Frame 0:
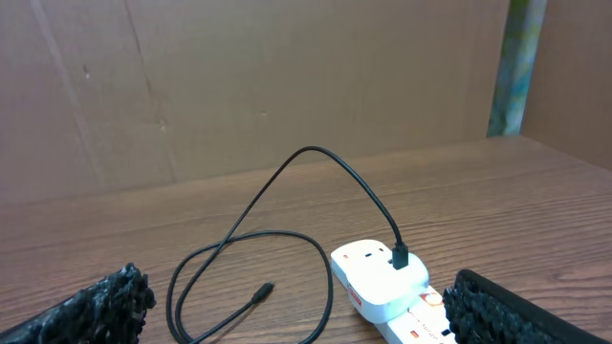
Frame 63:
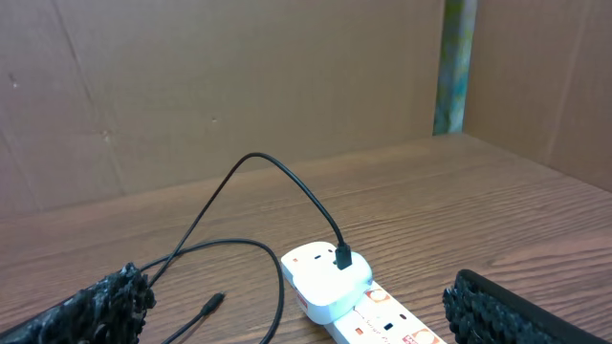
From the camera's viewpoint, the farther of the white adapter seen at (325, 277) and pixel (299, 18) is pixel (299, 18).
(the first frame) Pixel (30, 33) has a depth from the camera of 20 inches.
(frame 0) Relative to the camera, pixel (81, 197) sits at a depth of 24 inches.
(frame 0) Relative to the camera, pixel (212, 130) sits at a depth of 23 inches.
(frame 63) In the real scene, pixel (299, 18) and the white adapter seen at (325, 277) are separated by 18 inches, point to point.
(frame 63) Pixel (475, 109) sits 26 inches from the camera.
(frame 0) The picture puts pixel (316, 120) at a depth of 24 inches.
